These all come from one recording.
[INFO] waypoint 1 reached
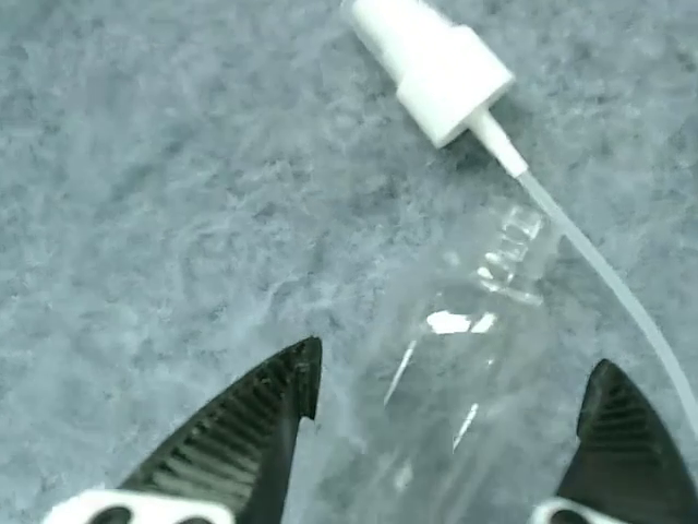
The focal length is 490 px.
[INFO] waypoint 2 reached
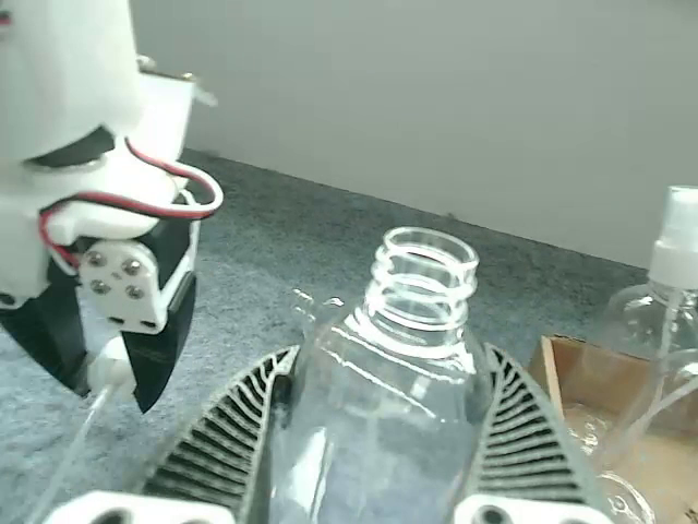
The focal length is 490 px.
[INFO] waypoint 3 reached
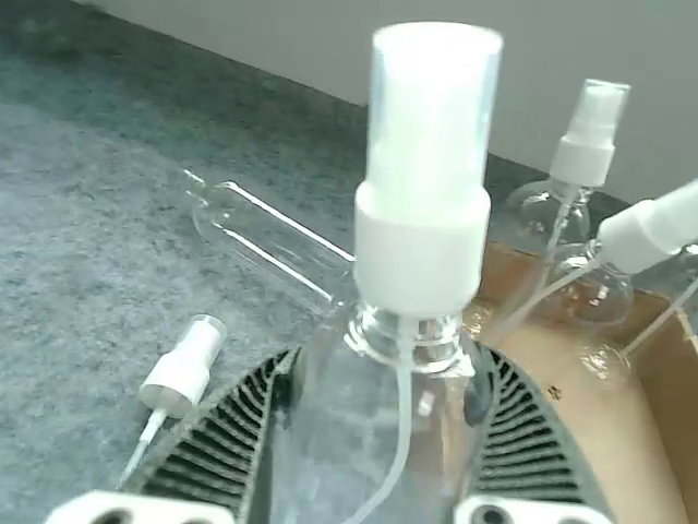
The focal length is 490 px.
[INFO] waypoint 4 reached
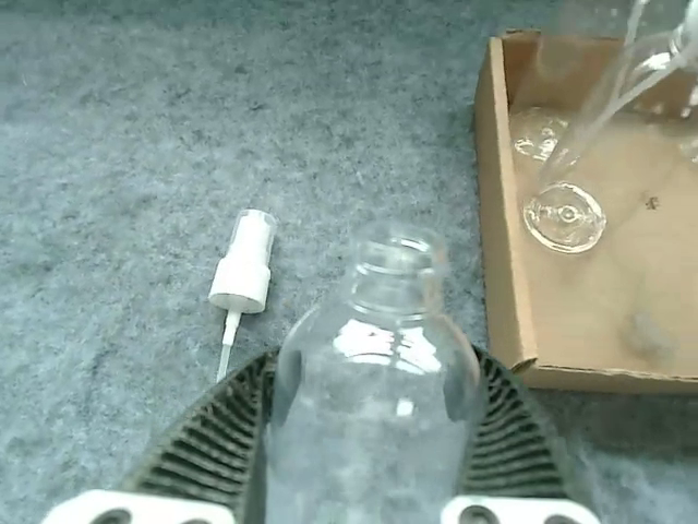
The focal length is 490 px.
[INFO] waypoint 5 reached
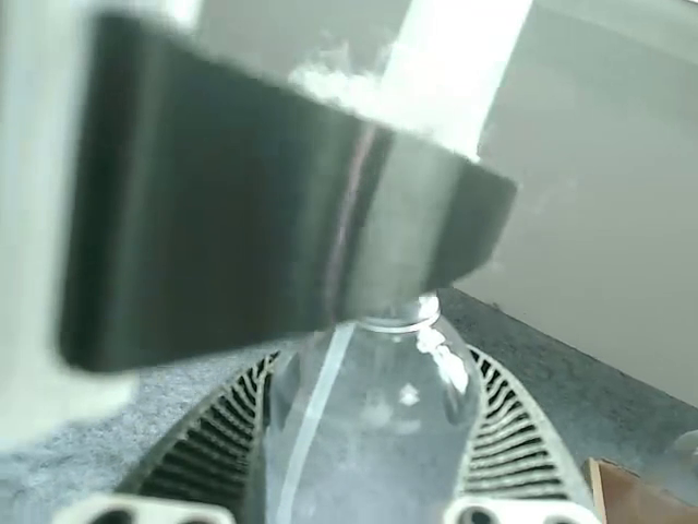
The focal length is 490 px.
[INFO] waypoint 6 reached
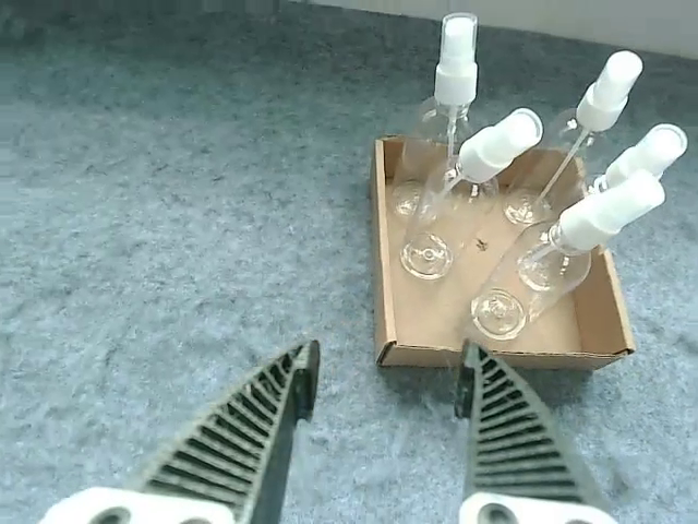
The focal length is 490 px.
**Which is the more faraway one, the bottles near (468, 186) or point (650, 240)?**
Point (650, 240), by depth.

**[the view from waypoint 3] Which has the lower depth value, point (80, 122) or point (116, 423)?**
The nearer one is point (116, 423).

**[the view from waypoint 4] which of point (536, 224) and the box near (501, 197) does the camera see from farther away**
That would be point (536, 224).

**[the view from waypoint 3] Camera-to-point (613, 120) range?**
Maybe 0.202 m.

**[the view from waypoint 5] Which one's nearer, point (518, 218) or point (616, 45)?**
The nearer one is point (616, 45).

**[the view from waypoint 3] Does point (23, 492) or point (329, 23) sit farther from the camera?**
point (329, 23)

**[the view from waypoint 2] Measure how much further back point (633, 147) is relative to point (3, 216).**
Depth difference is 0.265 m.

